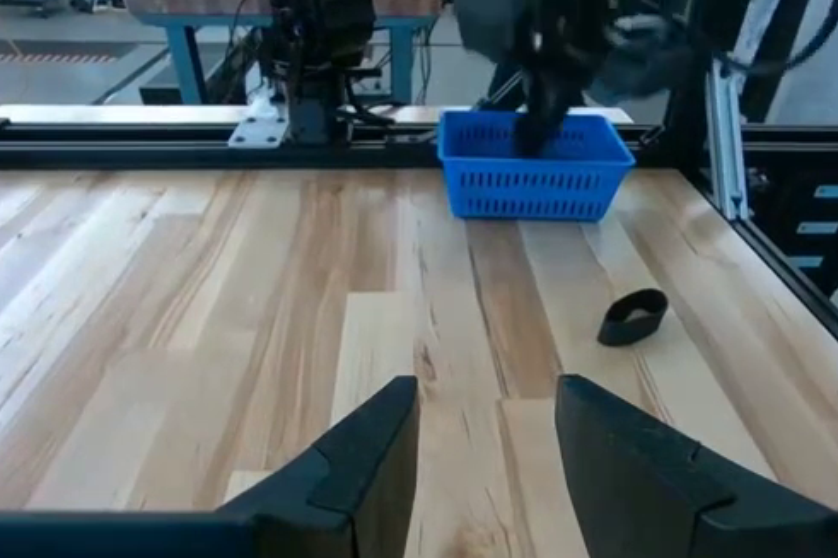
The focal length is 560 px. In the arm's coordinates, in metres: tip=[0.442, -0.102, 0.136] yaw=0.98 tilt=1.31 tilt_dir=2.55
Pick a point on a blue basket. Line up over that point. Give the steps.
Blue basket: at (560, 188)
Spot straight below the gripper: below the image
Gap right in the image ≈ 0.082 m
Gap up in the image ≈ 0.333 m
Image right, in the arm's axes = (cos(yaw), sin(yaw)) = (cos(0.98), sin(0.98)) = (0.557, 0.830)
Image up, in the arm's axes = (-sin(yaw), cos(yaw)) = (-0.830, 0.557)
Move = gap right · image right + gap up · image up = 0.082 · (0.557, 0.830) + 0.333 · (-0.830, 0.557) = (-0.231, 0.254) m
Goal = tip + move = (0.442, -0.102) + (-0.231, 0.254) = (0.211, 0.152) m
Length of the move = √((-0.231)² + 0.254²) = 0.343 m
Lined up before moving (within 0.02 m)? 0.343 ≥ 0.02, so no
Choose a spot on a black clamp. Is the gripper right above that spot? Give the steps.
Black clamp: at (635, 313)
Spot straight below the gripper: below the image
Gap right in the image ≈ 0.115 m
Gap up in the image ≈ 0.212 m
Image right, in the arm's axes = (cos(yaw), sin(yaw)) = (cos(0.98), sin(0.98)) = (0.557, 0.830)
Image up, in the arm's axes = (-sin(yaw), cos(yaw)) = (-0.830, 0.557)
Move = gap right · image right + gap up · image up = 0.115 · (0.557, 0.830) + 0.212 · (-0.830, 0.557) = (-0.112, 0.214) m
Goal = tip + move = (0.442, -0.102) + (-0.112, 0.214) = (0.330, 0.112) m
Length of the move = √((-0.112)² + 0.214²) = 0.242 m
Lined up (within 0.02 m)? 0.242 ≥ 0.02, so no
